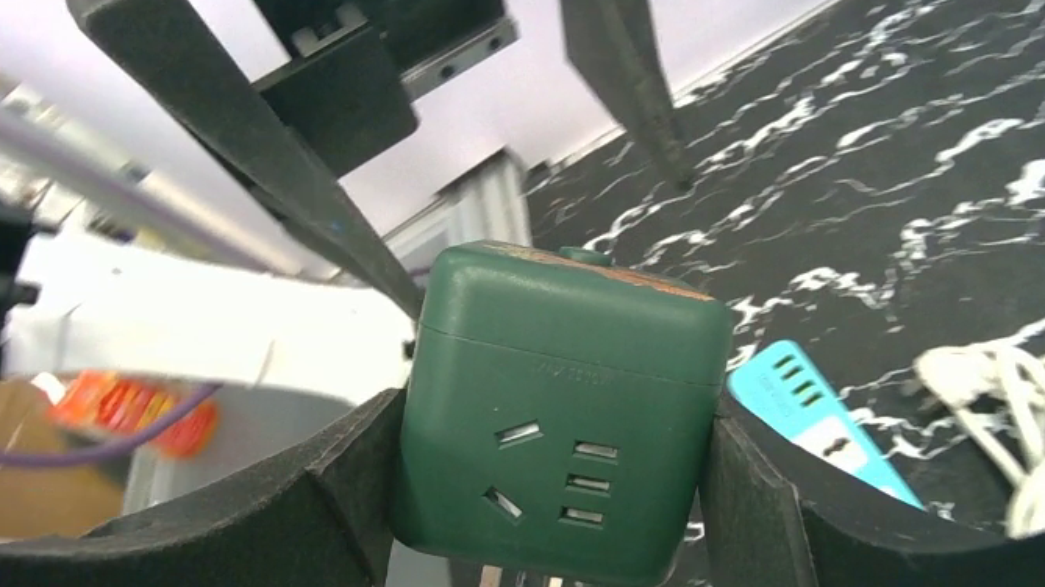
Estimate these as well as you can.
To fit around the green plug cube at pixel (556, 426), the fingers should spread 5.5 cm.
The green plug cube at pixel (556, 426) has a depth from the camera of 12.0 cm.
